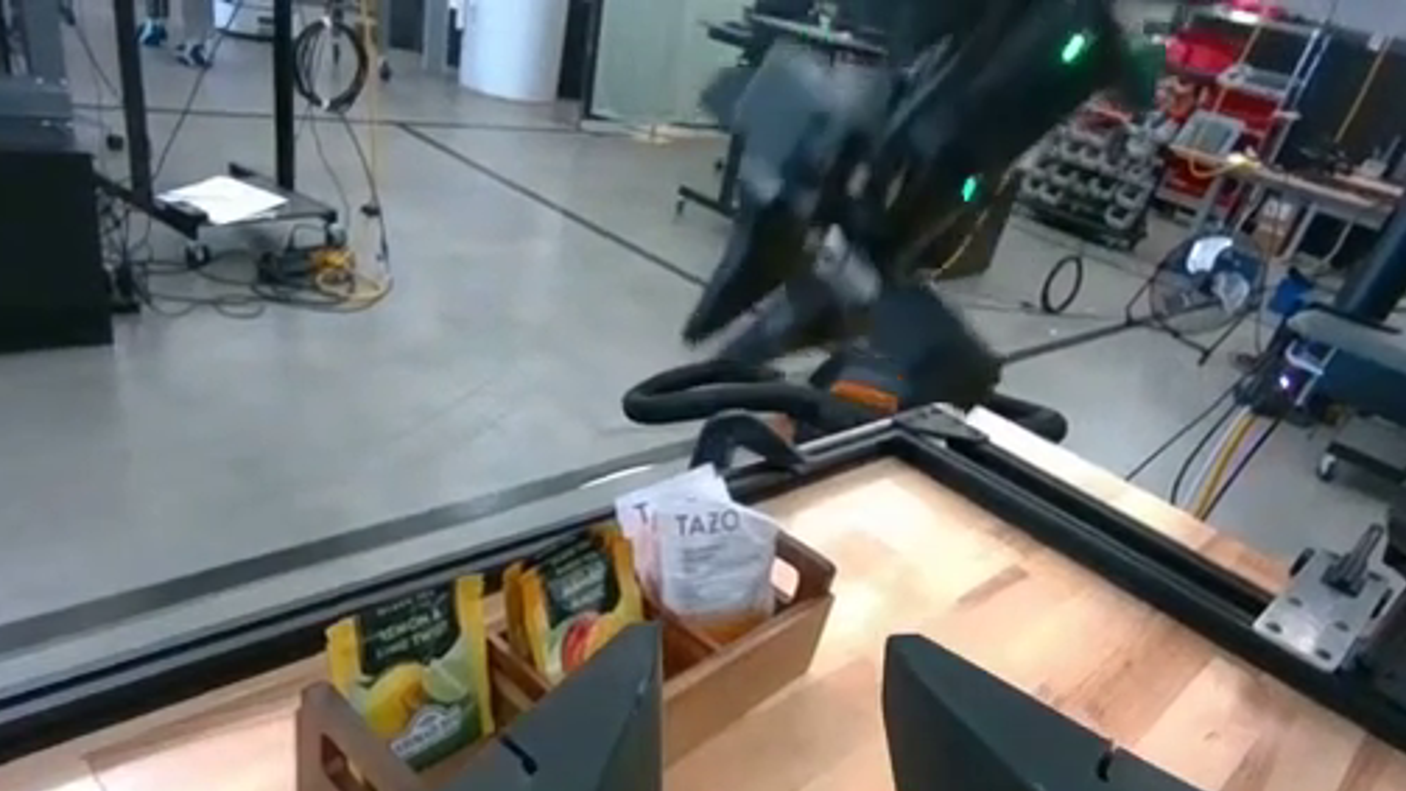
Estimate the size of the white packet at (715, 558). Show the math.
Physical size ≈ 5.7 cm
Edge pixels: (715, 501), (715, 619)
Apparent size = 619 - 501 = 118 px
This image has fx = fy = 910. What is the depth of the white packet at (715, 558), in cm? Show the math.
Distance from the camera = focal length * physical size / apparent size = 910 * 5.7 / 118 = 44.0 cm
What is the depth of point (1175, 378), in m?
3.98
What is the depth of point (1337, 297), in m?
0.87
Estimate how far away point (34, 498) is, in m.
1.76
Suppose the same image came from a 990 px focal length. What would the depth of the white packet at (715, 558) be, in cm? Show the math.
Distance from the camera = focal length * physical size / apparent size = 990 * 5.7 / 118 = 47.8 cm
